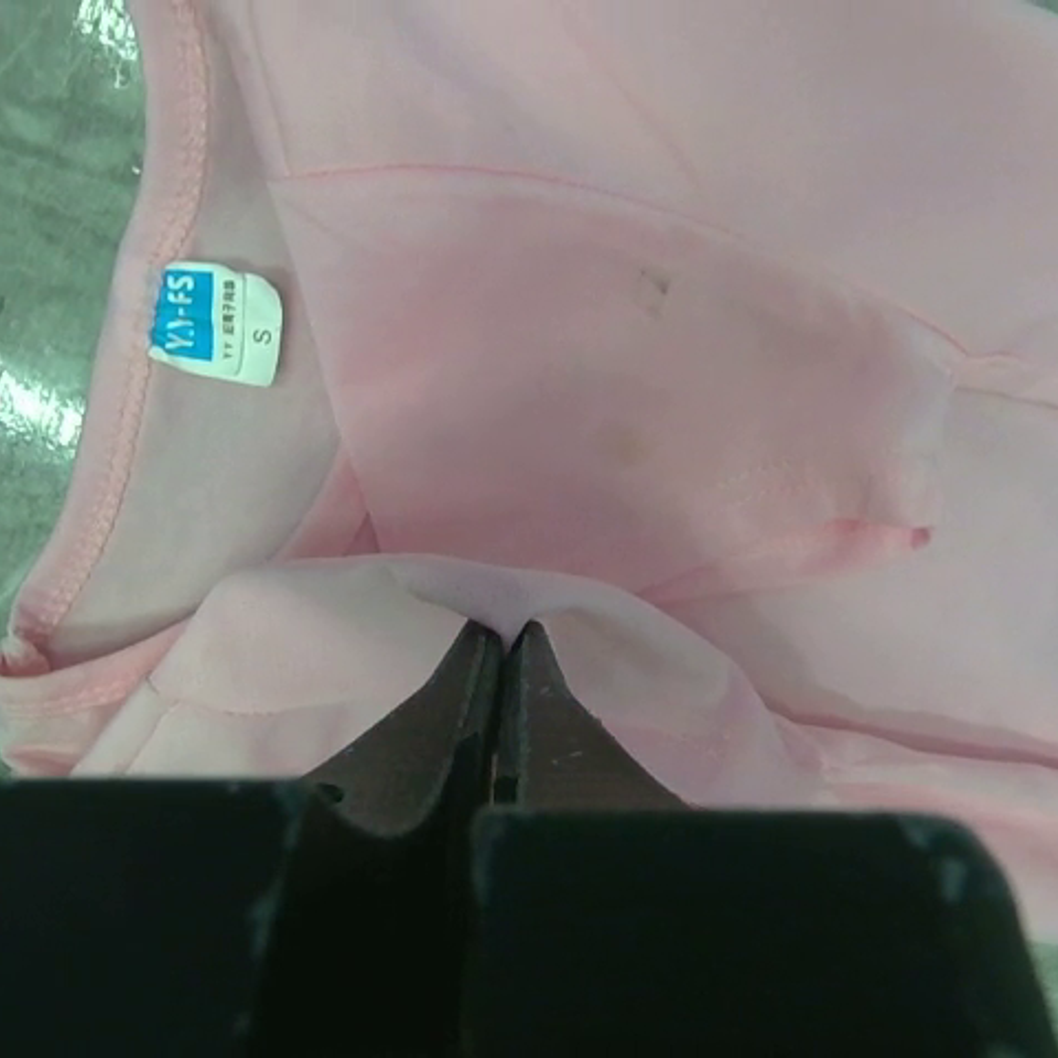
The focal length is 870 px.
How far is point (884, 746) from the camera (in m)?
0.275
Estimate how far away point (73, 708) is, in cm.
22.1
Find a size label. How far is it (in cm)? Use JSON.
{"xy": [219, 318], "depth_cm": 19.9}
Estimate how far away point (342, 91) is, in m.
0.190
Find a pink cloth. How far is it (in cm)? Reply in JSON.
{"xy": [673, 292], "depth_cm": 21.9}
